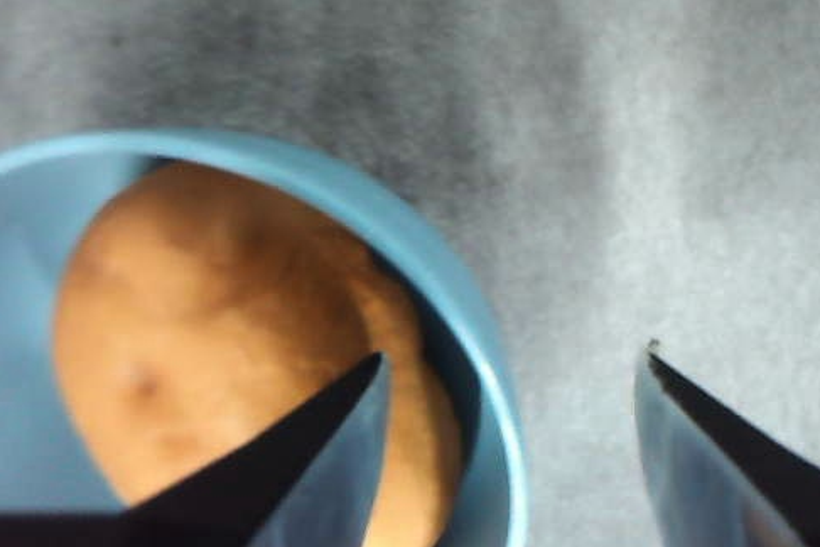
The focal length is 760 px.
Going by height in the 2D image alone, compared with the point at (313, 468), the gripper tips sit higher.
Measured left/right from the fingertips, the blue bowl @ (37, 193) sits 3.2 inches to the left.
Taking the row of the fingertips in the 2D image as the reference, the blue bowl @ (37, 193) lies above it.
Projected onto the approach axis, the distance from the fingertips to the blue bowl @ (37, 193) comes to 0.2 inches.
